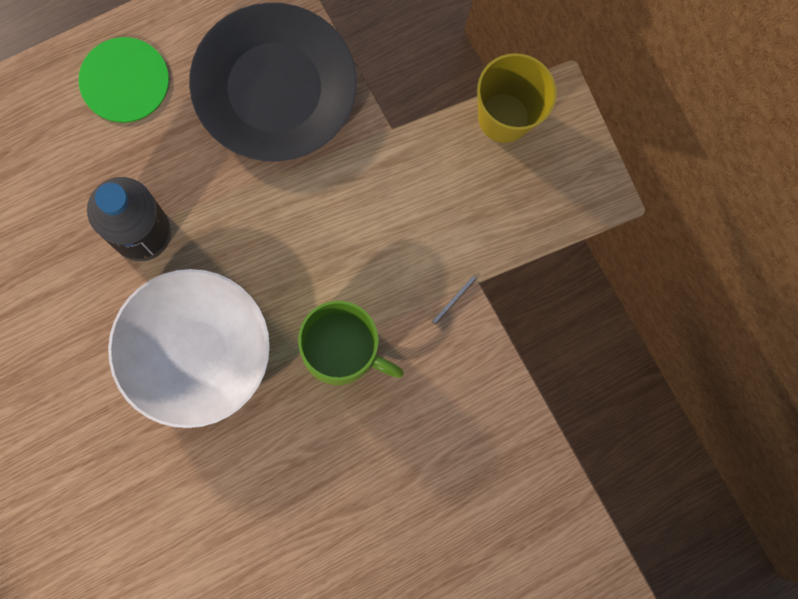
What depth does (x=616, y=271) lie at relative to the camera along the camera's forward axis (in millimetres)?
1770

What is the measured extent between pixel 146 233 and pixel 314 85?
0.278 metres

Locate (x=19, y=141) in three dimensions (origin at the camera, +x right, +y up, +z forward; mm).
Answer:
(-436, 181, 1126)

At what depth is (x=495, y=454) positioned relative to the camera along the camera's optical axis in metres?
1.103

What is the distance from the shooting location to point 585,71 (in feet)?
4.830

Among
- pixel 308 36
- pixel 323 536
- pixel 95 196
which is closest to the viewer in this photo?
pixel 95 196

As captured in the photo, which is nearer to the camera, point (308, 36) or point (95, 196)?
point (95, 196)

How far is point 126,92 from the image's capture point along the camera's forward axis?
1.138 meters

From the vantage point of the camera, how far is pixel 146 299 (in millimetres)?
1071

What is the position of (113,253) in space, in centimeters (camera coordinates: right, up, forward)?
(-32.4, 5.3, 111.2)

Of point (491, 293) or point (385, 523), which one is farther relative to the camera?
point (491, 293)

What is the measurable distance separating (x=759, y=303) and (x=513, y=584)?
53.3 cm

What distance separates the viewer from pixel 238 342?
1.097m

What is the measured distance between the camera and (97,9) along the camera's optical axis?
1.855 meters

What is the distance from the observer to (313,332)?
3.634 ft

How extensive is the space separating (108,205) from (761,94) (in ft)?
2.322

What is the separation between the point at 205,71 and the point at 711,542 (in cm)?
123.1
